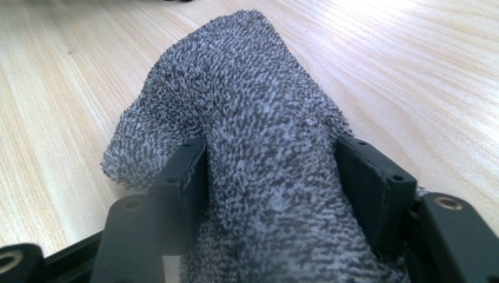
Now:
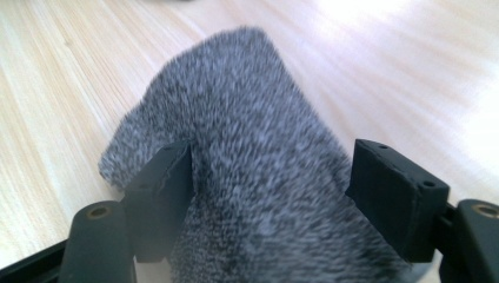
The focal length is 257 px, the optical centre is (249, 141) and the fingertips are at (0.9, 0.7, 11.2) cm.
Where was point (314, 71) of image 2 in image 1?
[322, 56]
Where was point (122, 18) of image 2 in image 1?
[124, 24]
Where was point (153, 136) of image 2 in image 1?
[158, 128]
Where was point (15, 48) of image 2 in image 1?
[21, 61]
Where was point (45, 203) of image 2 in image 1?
[41, 208]
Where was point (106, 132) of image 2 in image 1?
[105, 133]
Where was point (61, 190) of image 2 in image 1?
[58, 194]
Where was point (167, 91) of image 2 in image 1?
[165, 79]
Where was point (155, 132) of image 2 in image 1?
[160, 125]
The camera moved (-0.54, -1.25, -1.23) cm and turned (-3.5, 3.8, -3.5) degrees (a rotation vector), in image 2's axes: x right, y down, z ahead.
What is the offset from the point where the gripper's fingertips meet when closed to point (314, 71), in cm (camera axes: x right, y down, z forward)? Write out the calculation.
In image 1: (322, 56)
Lens distortion: small
Without the rotation = (322, 56) rotated by (3.5, -3.8, 3.5) degrees = (311, 44)
Disparity in y = 44 − 71 = -27 px
Pixels from centre = 44 − 141 = -97 px
Depth = (focal length × move down − pixels from centre × move ahead) / disparity = (257 × (-1.25) − (-97) × (-1.23)) / (-27) = (-321.25 − 119.31) / (-27) = -440.56 / (-27) = 16.3 cm
Right of the camera = (x − centre x) × depth / focal length = (314 − 249) × 16.3 / 257 = 4.1 cm
Down from the camera = (y − centre y) × depth / focal length = (71 − 141) × 16.3 / 257 = -4.4 cm
Offset = (right, down, depth) − fingertips = (4.1, -4.4, 16.3) − (0.9, 0.7, 11.2) = (3.2, -5.1, 5.1) cm
Between the fingers? no
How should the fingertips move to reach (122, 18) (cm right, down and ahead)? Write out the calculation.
In image 1: (124, 24)
Lens distortion: small
Without the rotation = (124, 24) rotated by (3.5, -3.8, 3.5) degrees = (106, -9)
Disparity in y = -9 − 18 = -27 px
Pixels from centre = -9 − 141 = -150 px
Depth = (focal length × move down − pixels from centre × move ahead) / disparity = (257 × (-1.25) − (-150) × (-1.23)) / (-27) = (-321.25 − 184.5) / (-27) = -505.75 / (-27) = 18.7 cm
Right of the camera ≈ -9.3 cm
Down from the camera ≈ -9.1 cm
Offset = (right, down, depth) − fingertips = (-9.3, -9.1, 18.7) − (0.9, 0.7, 11.2) = (-10.2, -9.8, 7.5) cm
Between the fingers? no
